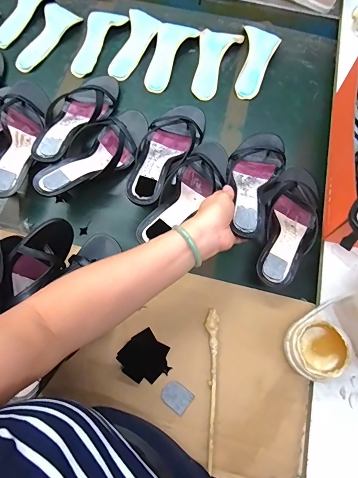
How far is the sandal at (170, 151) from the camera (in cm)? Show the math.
Endpoints: (197, 107), (128, 198)
Real size: about 19.5 cm
Size in pixels = sqrt((197 - 128)^2 + (198 - 107)^2) = 114 px
Focal length: about 330 px
Distance from the camera = focal length * real size / size in pixels = 330 * 19.5 / 114 = 56.4 cm
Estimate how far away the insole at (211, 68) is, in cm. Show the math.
Endpoints: (219, 32), (207, 101)
Real size: about 14.1 cm
Size in pixels = sqrt((219 - 207)^2 + (101 - 32)^2) = 70 px
Distance from the camera = focal length * real size / size in pixels = 330 * 14.1 / 70 = 66.5 cm
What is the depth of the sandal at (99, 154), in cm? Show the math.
Endpoints: (33, 177), (146, 132)
Real size: about 20.7 cm
Size in pixels = sqrt((146 - 33)^2 + (177 - 132)^2) = 122 px
Distance from the camera = focal length * real size / size in pixels = 330 * 20.7 / 122 = 56.0 cm
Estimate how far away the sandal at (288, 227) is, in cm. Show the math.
Endpoints: (299, 168), (280, 288)
Real size: about 19.2 cm
Size in pixels = sqrt((299 - 280)^2 + (288 - 168)^2) = 121 px
Distance from the camera = focal length * real size / size in pixels = 330 * 19.2 / 121 = 52.4 cm
